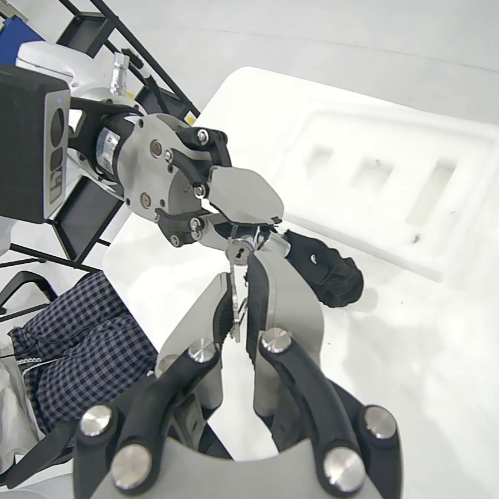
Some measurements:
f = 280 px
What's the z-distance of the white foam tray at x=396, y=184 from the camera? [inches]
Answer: From the lens, the white foam tray at x=396, y=184 is about 15.1 inches away.
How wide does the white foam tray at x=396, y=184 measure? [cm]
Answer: The width of the white foam tray at x=396, y=184 is 21.6 centimetres.
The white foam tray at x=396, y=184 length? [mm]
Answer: The physical length of the white foam tray at x=396, y=184 comes to roughly 307 millimetres.
